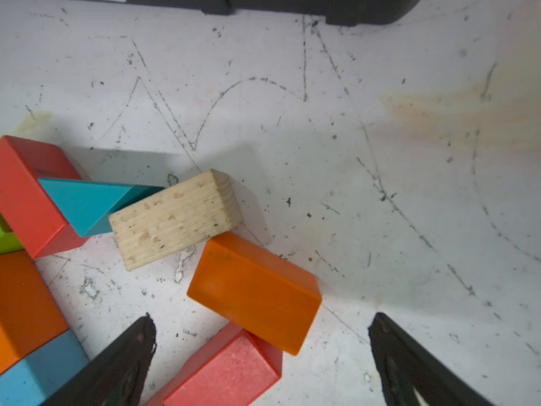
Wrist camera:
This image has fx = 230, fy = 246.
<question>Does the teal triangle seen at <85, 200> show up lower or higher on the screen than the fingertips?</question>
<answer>In the image, the teal triangle seen at <85, 200> appears higher than the fingertips.</answer>
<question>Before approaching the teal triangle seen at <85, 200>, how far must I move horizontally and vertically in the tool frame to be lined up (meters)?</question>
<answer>Go 0.091 m left and 0.035 m up.</answer>
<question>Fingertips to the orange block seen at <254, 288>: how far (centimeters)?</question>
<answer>I estimate 1.8 cm.</answer>
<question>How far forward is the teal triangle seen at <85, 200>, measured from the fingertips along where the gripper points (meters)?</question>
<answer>0.042 m or so.</answer>
